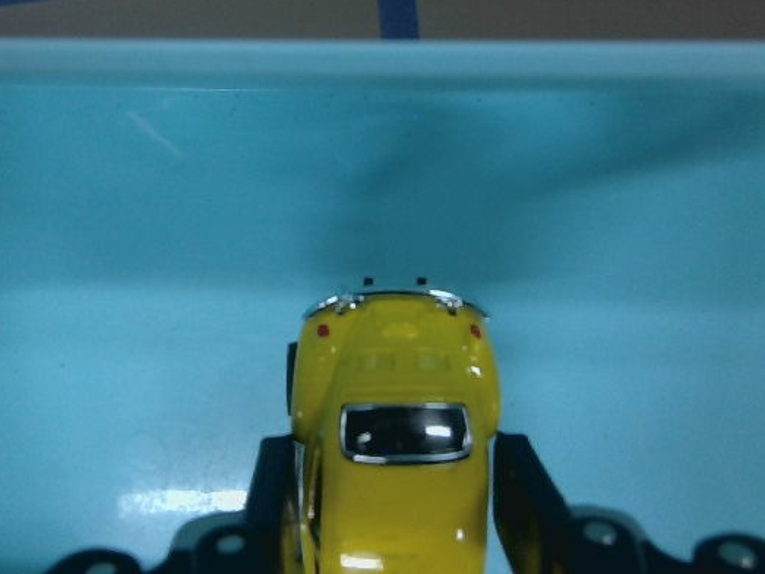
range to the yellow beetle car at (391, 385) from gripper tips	33 mm.
